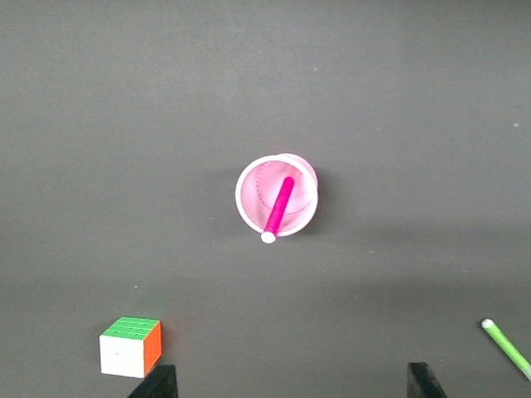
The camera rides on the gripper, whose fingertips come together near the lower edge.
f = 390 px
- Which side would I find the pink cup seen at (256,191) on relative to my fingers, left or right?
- Left for the pink cup seen at (256,191).
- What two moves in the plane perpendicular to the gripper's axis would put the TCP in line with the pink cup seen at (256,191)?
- Move the gripper 7.1cm left and 9.6cm up.
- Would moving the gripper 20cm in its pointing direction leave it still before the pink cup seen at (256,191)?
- yes
